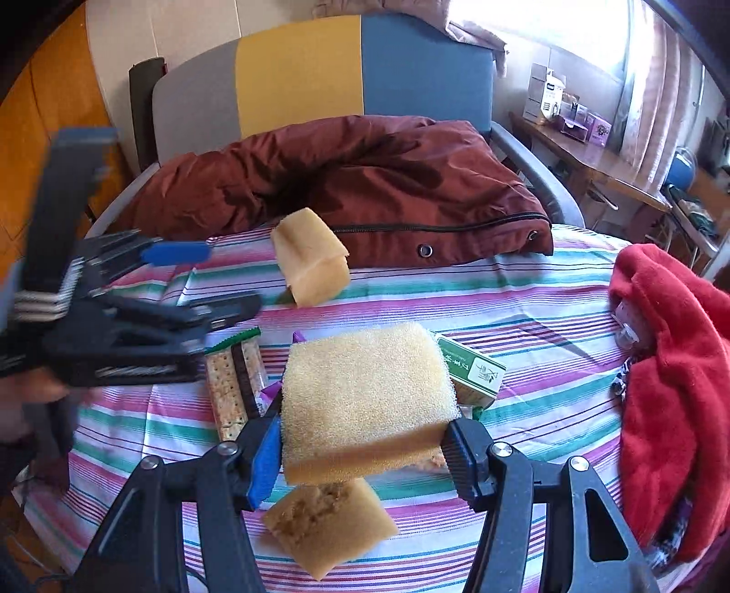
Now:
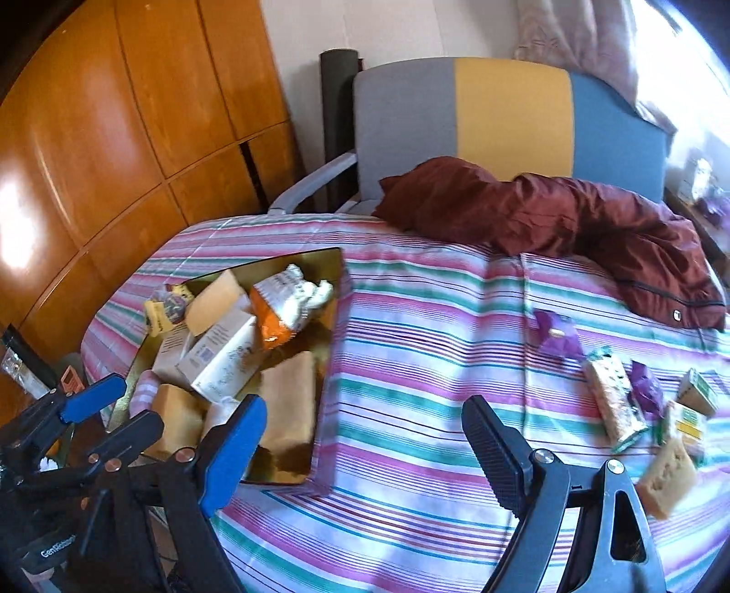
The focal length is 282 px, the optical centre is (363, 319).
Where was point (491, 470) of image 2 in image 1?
on the gripper
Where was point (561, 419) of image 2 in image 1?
[180, 425]
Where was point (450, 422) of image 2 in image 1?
[112, 429]
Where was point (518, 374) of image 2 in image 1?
hidden
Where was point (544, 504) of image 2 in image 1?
on the gripper
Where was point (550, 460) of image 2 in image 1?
on the gripper
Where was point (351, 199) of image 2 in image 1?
hidden
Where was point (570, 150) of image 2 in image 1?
[360, 95]
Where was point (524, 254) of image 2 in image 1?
[210, 240]
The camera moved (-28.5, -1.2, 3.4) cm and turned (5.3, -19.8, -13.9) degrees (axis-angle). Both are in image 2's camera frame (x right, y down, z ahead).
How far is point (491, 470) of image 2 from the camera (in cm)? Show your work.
In image 1: it moves with the camera, so can't triangulate
Depth by eye ≈ 8.0 cm
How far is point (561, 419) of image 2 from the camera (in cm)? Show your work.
In image 1: (180, 425)
Lens distortion: too large to triangulate
Depth by eye ≈ 19.6 cm
